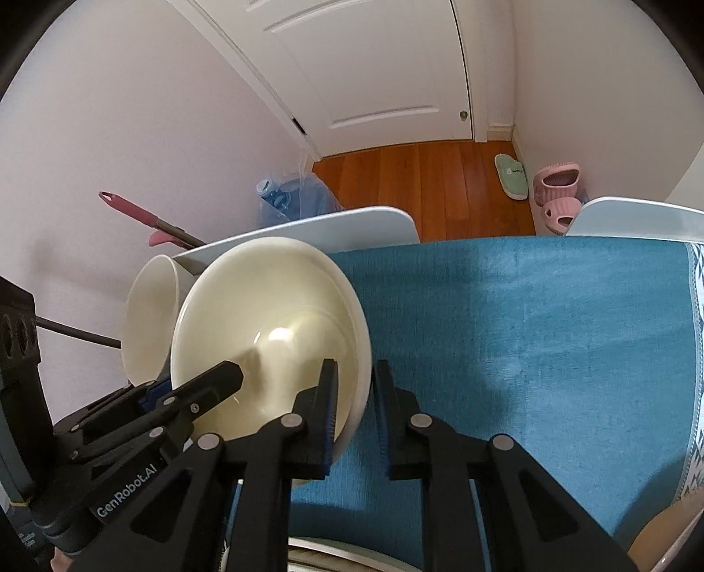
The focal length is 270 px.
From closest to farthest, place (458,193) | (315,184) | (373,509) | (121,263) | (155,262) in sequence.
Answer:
(373,509) < (155,262) < (121,263) < (315,184) < (458,193)

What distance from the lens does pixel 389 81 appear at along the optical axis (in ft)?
2.659

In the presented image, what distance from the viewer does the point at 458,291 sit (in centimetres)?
15.3

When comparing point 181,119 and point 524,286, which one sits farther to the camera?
point 181,119

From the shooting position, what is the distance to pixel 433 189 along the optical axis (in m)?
1.044

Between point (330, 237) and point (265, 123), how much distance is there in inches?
45.01

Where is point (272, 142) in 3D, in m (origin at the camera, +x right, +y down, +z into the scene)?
(-0.349, -0.723, 1.028)

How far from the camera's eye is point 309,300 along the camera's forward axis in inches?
5.83

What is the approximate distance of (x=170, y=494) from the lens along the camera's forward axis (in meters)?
0.044

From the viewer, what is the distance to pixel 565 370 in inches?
4.58

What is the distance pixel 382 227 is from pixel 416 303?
0.050m

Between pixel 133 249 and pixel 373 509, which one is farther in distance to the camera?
pixel 133 249

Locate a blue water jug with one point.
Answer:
(286, 194)

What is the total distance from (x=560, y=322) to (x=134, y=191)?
83.0 cm

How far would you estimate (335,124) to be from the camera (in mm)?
1100

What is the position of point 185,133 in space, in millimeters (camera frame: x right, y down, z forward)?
(-510, -527, 601)

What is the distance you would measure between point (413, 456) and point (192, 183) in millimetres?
902

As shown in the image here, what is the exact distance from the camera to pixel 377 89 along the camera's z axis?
868 millimetres

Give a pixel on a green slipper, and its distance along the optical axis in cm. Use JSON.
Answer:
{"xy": [511, 175], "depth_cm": 88.7}
